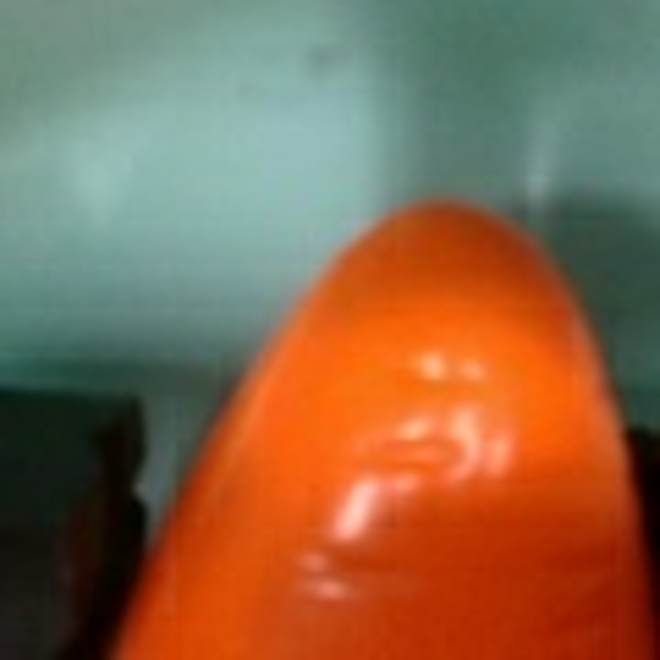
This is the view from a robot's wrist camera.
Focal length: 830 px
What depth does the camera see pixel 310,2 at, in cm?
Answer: ~9.1 centimetres
